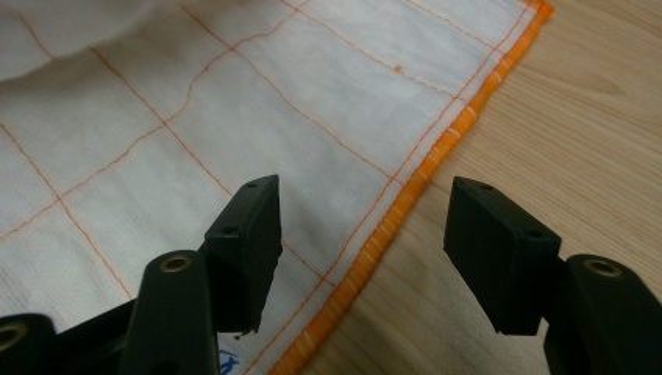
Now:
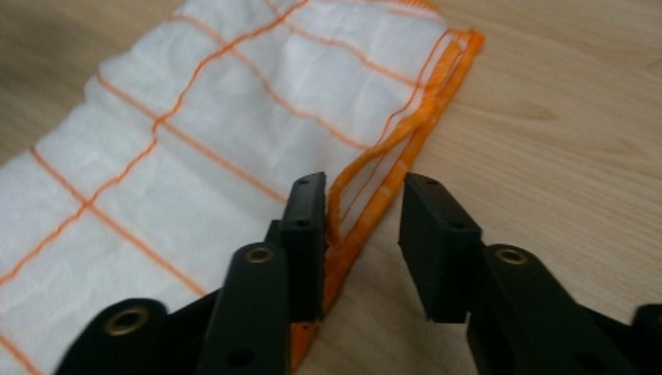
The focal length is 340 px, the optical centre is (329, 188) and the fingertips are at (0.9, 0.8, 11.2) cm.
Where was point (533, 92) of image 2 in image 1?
[601, 67]
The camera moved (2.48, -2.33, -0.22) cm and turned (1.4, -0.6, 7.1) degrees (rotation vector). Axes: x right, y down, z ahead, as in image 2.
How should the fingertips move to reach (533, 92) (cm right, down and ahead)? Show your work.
In image 1: (601, 67)
Lens distortion: small
Corrected for the turn = (601, 67) rotated by (-1.4, 0.6, -7.1) degrees = (588, 43)
Shift in x = 588 - 533 = 55 px
Pixels from centre = 588 - 329 = 259 px
Depth = (focal length * move right - pixels from centre * move ahead) / shift = (340 * 2.48 - 259 * (-0.22)) / 55 = (843.2 - (-56.98)) / 55 = 900.18 / 55 = 16.4 cm
Right of the camera = (x - centre x) * depth / focal length = (533 - 329) * 16.4 / 340 = 9.8 cm
Down from the camera = (y - centre y) * depth / focal length = (92 - 188) * 16.4 / 340 = -4.6 cm
Offset = (right, down, depth) - fingertips = (9.8, -4.6, 16.4) - (0.9, 0.8, 11.2) = (8.9, -5.4, 5.2) cm
Is that point where the fingertips would close? no
